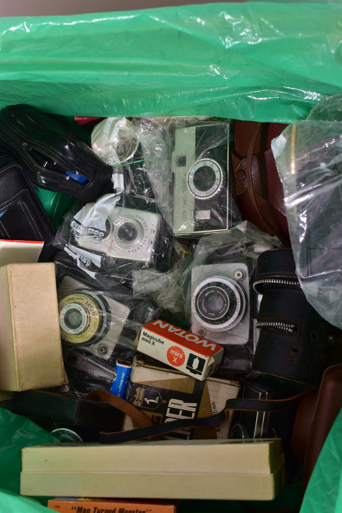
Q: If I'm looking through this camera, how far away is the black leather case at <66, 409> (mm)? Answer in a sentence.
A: Its depth is about 511 millimeters.
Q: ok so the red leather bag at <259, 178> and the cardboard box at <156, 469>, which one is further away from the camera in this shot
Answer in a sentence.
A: The red leather bag is more distant.
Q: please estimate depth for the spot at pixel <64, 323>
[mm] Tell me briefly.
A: Somewhere near 591 millimeters.
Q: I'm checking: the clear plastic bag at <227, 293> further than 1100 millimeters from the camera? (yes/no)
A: no
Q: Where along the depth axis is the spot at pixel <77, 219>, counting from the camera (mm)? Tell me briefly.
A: Looks like 628 millimeters.
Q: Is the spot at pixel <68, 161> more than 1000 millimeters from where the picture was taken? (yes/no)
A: no
